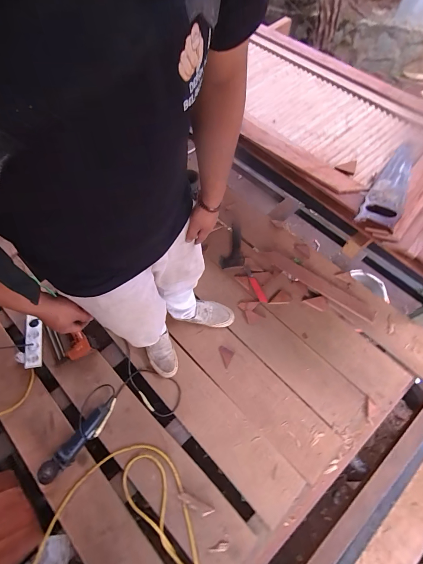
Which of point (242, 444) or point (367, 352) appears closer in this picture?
point (242, 444)

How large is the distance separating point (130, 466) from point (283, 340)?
2.467 feet

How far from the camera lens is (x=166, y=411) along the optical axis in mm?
1077

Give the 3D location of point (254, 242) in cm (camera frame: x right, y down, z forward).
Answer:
(21.4, -19.4, 135.2)

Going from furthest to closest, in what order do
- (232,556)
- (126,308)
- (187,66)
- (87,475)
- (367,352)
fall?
(367,352), (87,475), (232,556), (126,308), (187,66)

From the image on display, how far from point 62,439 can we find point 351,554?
109.6cm

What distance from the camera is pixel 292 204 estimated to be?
1.434 m

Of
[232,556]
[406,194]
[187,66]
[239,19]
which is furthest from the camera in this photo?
[232,556]

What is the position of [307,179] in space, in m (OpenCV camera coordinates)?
(0.308, -0.329, 0.880)

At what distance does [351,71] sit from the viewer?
1.001m

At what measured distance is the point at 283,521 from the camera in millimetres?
934

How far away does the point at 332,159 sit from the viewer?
0.911 meters

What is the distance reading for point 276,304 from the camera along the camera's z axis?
1229 millimetres

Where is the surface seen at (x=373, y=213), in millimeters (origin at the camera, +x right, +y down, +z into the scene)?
(437, -186, 737)

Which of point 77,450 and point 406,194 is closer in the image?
point 406,194

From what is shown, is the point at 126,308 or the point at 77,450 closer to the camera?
the point at 126,308

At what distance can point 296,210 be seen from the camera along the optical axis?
1.431 m

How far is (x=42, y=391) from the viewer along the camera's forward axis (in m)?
1.125

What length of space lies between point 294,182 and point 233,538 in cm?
117.8

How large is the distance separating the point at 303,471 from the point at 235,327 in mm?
565

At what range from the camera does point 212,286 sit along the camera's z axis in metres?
1.261

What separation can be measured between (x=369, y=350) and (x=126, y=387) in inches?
39.55

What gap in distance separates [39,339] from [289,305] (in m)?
1.098
